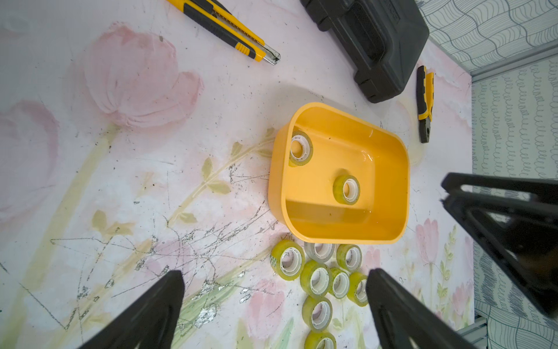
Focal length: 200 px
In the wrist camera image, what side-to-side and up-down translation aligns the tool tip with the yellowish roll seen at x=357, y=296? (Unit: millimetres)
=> Right by 138 millimetres, down by 238 millimetres.
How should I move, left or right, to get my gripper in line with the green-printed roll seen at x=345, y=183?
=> Right.
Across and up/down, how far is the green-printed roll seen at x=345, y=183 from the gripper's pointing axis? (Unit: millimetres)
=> Right by 123 millimetres, down by 86 millimetres.
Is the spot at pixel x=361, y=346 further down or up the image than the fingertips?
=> Down.
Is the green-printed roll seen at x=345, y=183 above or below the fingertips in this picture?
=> Above.
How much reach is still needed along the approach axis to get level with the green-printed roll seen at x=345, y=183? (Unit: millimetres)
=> 233 millimetres.
